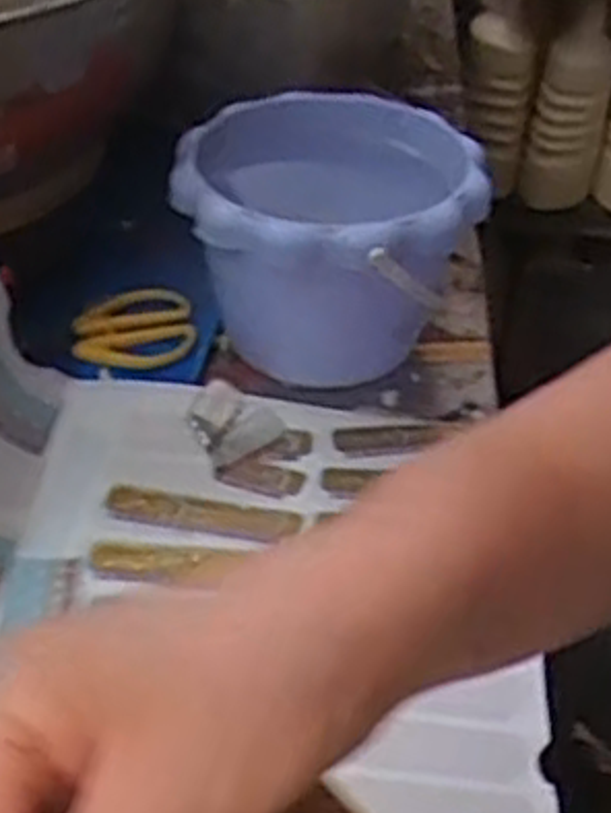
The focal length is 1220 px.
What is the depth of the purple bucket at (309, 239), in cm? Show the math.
Opposite edges: (168, 199), (491, 199)
Actual size ~ 17.3 cm
Size in the image = 491 - 168 = 323 px
Distance from the camera = focal length * actual size / size in the image = 1220 * 17.3 / 323 = 65.3 cm
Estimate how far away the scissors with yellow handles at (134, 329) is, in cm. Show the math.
Opposite edges: (71, 348), (195, 324)
Actual size ~ 6.8 cm
Size in the image = sqrt((195 - 71)**2 + (348 - 324)**2) = 126 px
Distance from the camera = focal length * actual size / size in the image = 1220 * 6.8 / 126 = 65.8 cm
